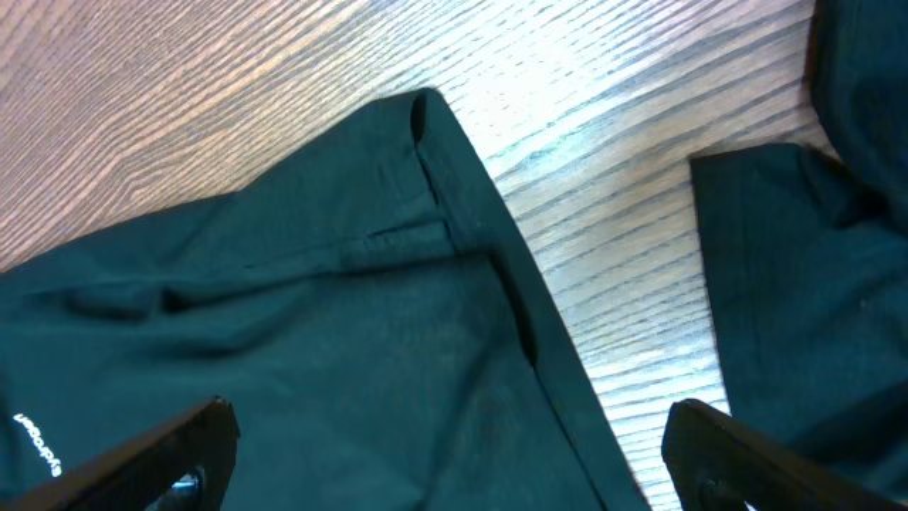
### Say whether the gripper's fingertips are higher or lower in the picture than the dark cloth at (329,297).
In the picture, the gripper's fingertips appear lower than the dark cloth at (329,297).

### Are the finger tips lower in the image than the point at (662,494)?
No.

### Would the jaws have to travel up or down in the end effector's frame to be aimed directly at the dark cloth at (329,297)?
The gripper should go down.

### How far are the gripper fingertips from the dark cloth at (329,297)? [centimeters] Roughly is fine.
Close to 18 cm.

